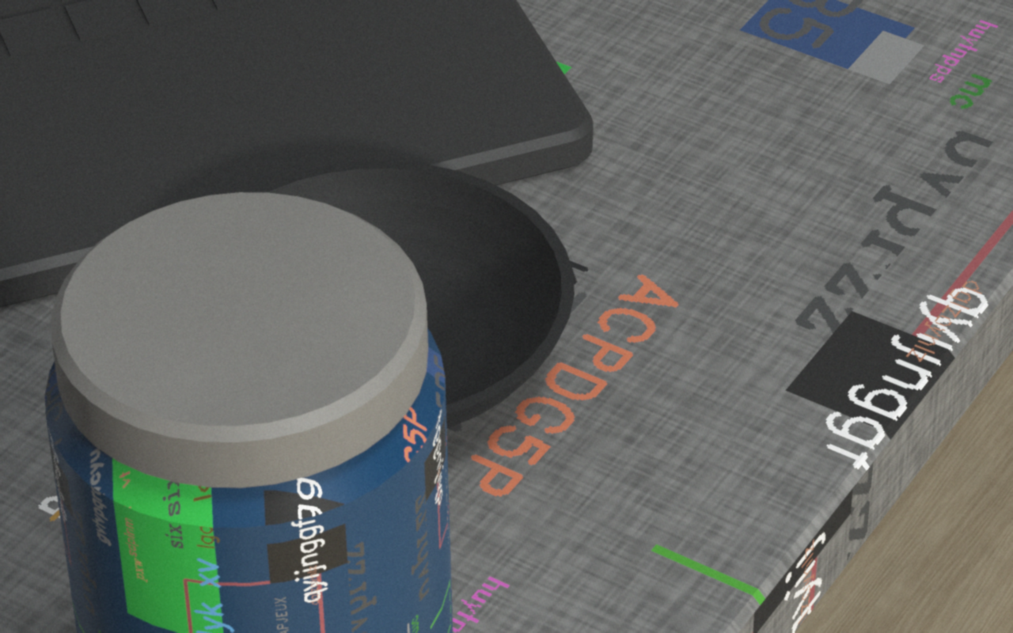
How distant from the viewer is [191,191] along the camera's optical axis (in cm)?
81.1

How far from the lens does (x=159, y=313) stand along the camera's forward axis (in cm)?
58.2

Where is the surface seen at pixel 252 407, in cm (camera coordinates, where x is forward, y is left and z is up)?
(56.4, 4.4, -1.6)

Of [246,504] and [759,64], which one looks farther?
[759,64]

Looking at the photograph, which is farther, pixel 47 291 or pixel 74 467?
pixel 47 291

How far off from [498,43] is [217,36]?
75 mm

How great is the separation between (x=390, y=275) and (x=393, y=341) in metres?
0.018

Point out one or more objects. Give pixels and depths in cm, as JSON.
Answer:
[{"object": "jar", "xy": [250, 426], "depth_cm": 56.0}]

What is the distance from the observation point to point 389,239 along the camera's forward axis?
0.599m

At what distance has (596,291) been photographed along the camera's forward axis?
31.46 inches

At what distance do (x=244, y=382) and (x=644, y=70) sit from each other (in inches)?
12.55

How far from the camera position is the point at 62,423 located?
0.587 m

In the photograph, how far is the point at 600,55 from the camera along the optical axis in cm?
87.2

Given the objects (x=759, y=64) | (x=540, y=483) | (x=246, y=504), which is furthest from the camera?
(x=759, y=64)

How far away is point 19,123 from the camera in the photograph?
833mm

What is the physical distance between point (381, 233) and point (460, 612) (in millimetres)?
145

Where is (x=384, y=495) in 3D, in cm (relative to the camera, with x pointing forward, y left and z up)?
(58.0, 2.2, -3.2)

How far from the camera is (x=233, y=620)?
58.6cm
